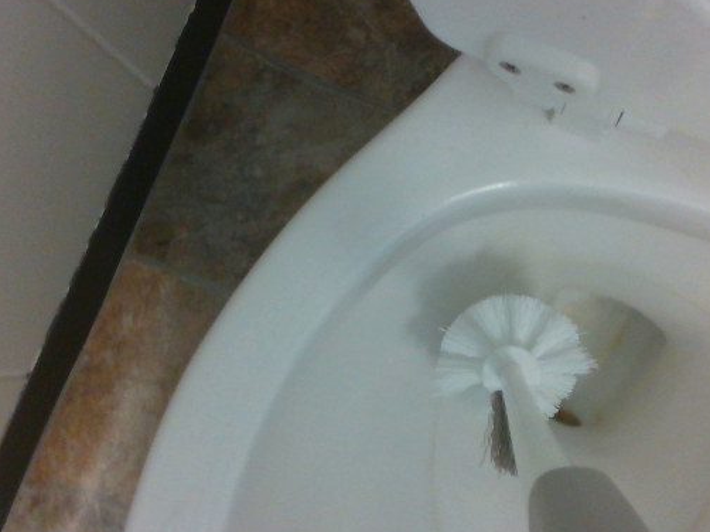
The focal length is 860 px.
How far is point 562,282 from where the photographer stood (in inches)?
20.25

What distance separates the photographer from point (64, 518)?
71.2cm

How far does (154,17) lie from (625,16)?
0.468 m

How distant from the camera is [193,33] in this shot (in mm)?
708

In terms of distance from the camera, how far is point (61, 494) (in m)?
0.713

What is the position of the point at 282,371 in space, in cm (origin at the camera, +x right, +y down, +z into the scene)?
(-2.9, 4.2, 34.0)

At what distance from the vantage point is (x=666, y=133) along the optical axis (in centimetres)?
32.5

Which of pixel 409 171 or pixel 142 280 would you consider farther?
pixel 142 280

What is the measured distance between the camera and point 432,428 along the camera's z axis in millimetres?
496

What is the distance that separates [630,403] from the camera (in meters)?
0.562

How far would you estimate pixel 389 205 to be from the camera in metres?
0.340

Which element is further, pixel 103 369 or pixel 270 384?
pixel 103 369

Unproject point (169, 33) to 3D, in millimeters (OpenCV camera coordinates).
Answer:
(-144, -181, 676)

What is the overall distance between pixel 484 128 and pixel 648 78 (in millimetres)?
76

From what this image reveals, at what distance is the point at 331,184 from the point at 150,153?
40.4 centimetres

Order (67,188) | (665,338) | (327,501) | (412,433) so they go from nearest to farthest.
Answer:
1. (327,501)
2. (412,433)
3. (665,338)
4. (67,188)

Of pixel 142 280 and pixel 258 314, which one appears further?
pixel 142 280

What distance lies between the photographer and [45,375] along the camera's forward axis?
69.1 cm

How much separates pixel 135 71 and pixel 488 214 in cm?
38.1

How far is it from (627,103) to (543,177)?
51 millimetres

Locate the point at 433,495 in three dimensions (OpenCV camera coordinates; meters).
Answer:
(0.045, 0.132, 0.493)

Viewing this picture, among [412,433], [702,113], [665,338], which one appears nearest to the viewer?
[702,113]

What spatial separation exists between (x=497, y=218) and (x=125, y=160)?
38.1cm
